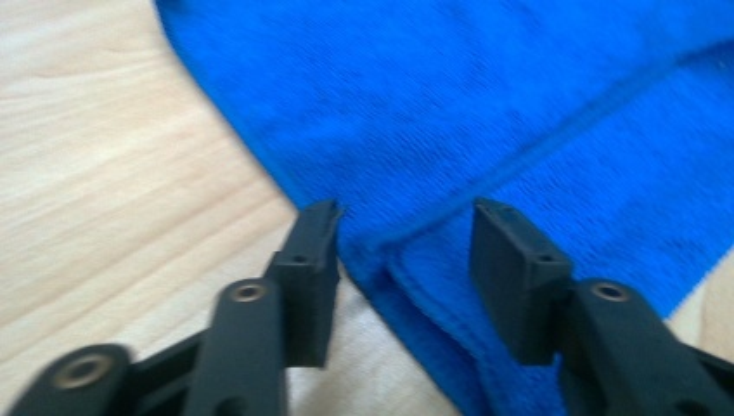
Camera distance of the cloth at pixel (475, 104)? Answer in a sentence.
The photo places the cloth at pixel (475, 104) at a depth of 6.1 in.
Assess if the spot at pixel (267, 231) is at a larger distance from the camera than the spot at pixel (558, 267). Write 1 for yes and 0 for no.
1
